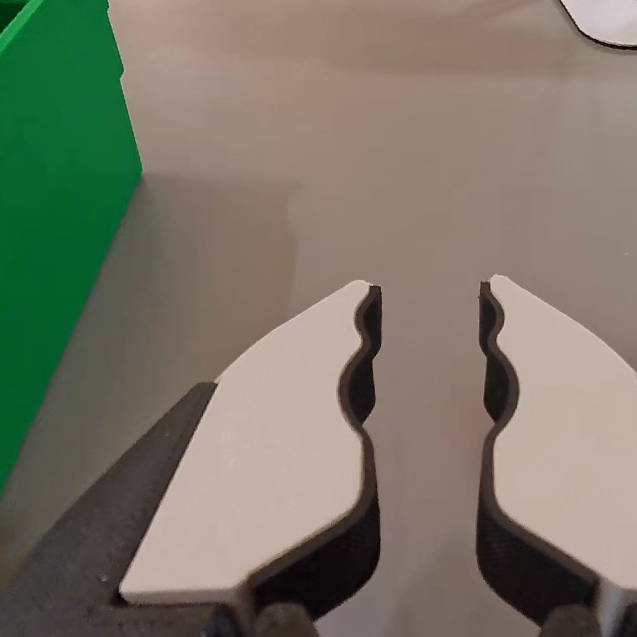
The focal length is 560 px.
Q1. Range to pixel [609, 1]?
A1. about 42.0 cm

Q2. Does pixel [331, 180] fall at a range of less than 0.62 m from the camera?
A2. yes

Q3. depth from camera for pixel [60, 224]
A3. about 22.6 cm

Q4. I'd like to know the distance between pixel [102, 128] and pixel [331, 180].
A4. about 10.4 cm

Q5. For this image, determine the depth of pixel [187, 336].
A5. about 24.1 cm

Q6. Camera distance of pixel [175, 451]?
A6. about 8.7 cm

